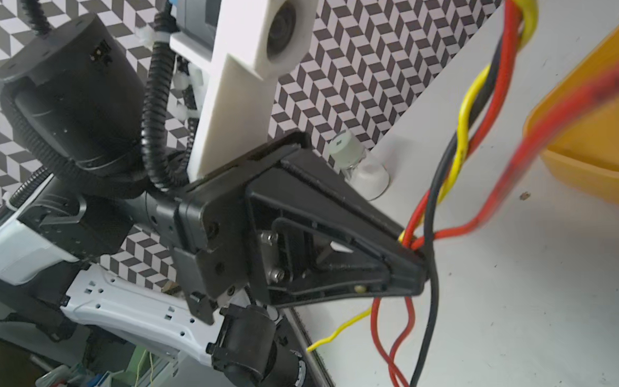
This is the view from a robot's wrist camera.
pixel (590, 26) distance from viewpoint: 0.616 meters
pixel (337, 111) camera range: 0.757 meters
est. distance pixel (85, 281) to pixel (590, 26): 0.793 meters
greater camera distance (pixel (574, 283), pixel (67, 11)): pixel (67, 11)
pixel (85, 281) range from camera: 0.371 meters
